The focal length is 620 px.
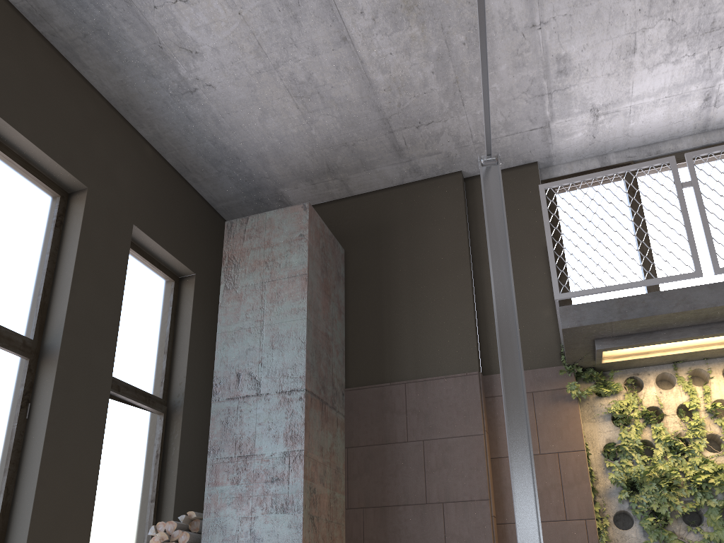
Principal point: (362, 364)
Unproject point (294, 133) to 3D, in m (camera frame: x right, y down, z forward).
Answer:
(-0.57, -1.96, 5.25)

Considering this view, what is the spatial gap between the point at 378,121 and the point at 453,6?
45.6 inches

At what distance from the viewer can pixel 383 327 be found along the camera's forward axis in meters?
5.45

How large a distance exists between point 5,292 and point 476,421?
3435 millimetres

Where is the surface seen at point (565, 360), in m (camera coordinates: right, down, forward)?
(1.54, -0.04, 4.67)

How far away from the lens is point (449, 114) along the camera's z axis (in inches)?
199

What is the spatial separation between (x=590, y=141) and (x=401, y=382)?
2.68 metres

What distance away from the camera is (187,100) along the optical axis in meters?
4.89

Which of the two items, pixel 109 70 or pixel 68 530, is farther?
pixel 109 70

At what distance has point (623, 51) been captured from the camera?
451 cm

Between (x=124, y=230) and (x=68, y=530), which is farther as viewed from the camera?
(x=124, y=230)

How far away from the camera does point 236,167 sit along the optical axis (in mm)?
5642

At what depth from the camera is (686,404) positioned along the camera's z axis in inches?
182

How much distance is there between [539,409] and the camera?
486 cm

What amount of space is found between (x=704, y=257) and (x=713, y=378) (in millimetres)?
1029

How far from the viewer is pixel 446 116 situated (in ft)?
16.7

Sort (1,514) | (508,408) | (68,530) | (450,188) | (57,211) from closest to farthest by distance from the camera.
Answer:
(508,408), (1,514), (68,530), (57,211), (450,188)

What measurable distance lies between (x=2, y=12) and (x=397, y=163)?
10.3 ft

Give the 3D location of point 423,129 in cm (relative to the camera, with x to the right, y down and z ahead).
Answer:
(51, -199, 522)

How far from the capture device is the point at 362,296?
18.5 feet

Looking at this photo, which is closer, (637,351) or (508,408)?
(508,408)

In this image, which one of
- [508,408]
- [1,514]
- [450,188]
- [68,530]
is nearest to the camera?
[508,408]

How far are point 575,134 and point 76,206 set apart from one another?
407cm
